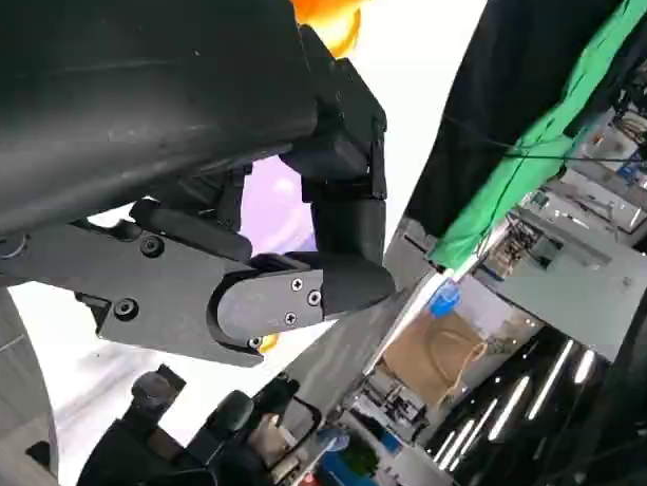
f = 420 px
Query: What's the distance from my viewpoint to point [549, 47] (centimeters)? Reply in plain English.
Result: In camera coordinates, point [549, 47] has a depth of 64.6cm.
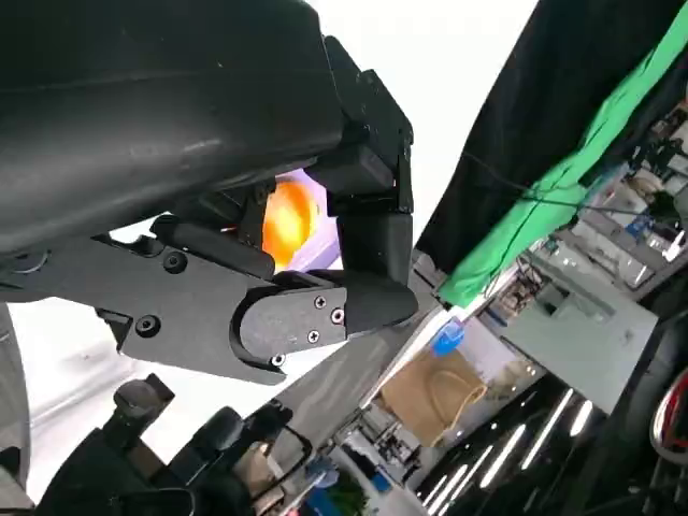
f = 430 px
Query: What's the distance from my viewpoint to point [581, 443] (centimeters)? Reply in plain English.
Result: In camera coordinates, point [581, 443] has a depth of 378.0cm.
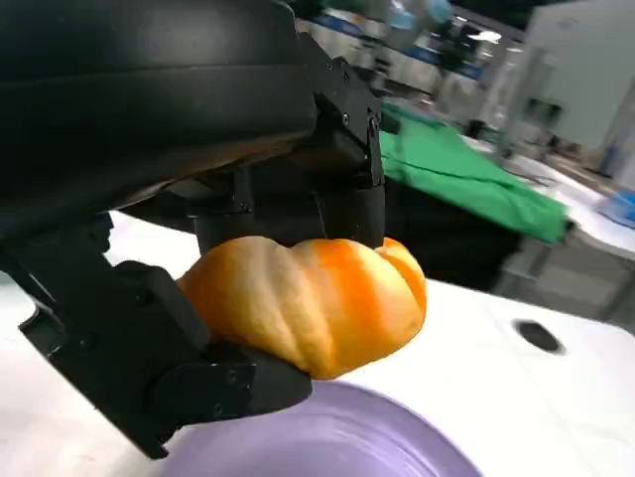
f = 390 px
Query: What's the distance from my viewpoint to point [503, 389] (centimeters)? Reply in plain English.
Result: In camera coordinates, point [503, 389] has a depth of 36.3cm.
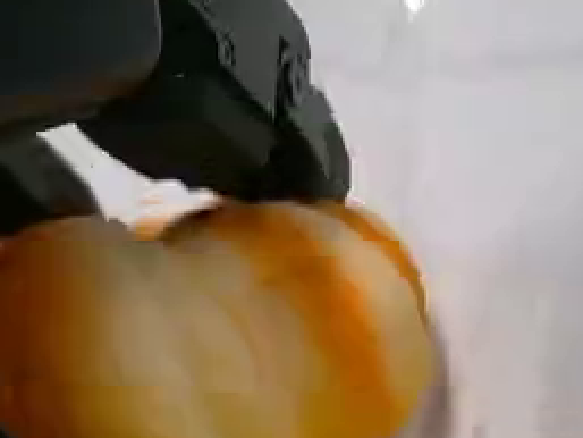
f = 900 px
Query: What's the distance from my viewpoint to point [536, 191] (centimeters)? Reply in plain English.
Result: In camera coordinates, point [536, 191] has a depth of 21.0cm.
